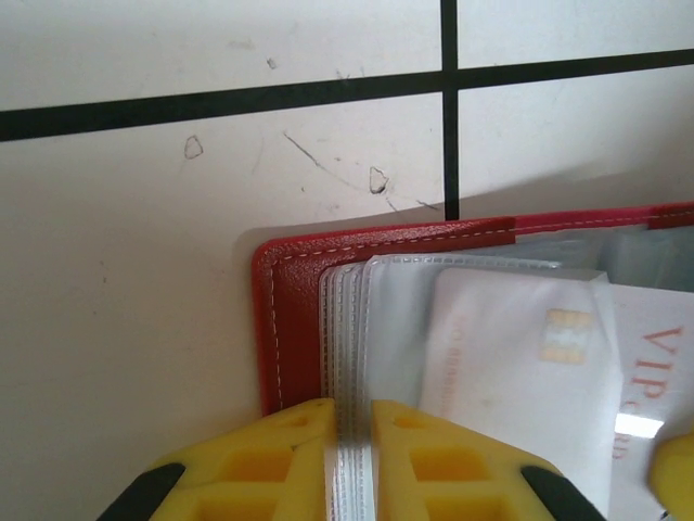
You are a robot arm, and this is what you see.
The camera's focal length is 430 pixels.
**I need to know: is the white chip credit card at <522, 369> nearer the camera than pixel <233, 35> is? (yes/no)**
no

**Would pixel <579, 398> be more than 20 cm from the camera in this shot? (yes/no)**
no

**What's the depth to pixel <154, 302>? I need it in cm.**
7.4 cm

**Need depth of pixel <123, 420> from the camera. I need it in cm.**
7.7 cm

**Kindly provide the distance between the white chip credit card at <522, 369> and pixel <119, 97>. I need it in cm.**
8.9 cm

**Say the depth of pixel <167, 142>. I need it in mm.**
68 mm

